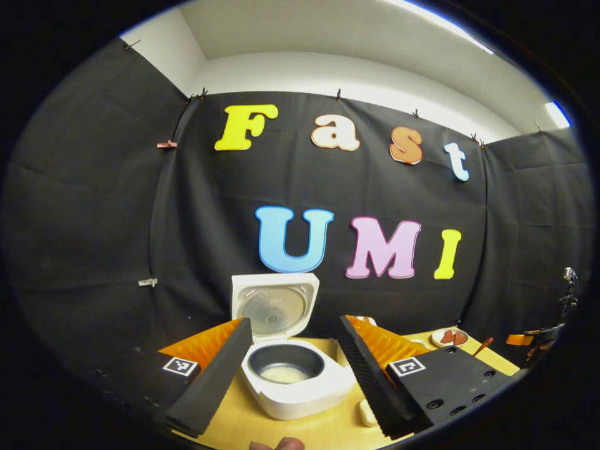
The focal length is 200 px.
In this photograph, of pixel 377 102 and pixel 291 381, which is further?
pixel 377 102

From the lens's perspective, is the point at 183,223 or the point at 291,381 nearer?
the point at 291,381

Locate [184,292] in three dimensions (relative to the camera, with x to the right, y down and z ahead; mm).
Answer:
(-546, 361, 786)

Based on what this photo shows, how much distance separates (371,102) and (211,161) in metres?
0.944

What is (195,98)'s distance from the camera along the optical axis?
2.697 feet

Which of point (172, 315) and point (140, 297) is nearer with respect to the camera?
point (140, 297)

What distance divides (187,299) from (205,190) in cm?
59.5

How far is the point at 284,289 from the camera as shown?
0.497 meters

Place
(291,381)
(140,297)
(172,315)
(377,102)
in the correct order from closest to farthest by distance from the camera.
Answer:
1. (291,381)
2. (140,297)
3. (172,315)
4. (377,102)

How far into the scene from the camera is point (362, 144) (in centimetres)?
87.2

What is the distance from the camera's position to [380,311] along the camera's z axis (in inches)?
32.76

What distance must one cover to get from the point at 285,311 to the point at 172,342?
2.484 feet

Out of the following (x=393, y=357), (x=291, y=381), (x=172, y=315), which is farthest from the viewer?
(x=172, y=315)

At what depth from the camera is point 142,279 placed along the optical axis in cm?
65.8

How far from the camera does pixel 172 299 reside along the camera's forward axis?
2.507 ft

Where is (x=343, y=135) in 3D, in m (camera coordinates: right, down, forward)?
(0.214, -0.491, 0.869)

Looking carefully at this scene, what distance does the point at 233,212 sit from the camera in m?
0.843

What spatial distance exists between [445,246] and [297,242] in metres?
0.780

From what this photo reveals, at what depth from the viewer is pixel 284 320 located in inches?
21.17

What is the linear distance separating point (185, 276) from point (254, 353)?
563mm

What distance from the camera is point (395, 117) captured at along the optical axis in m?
0.863

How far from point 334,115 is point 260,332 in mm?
1104

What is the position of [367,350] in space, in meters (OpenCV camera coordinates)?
(0.039, 0.079, 0.086)
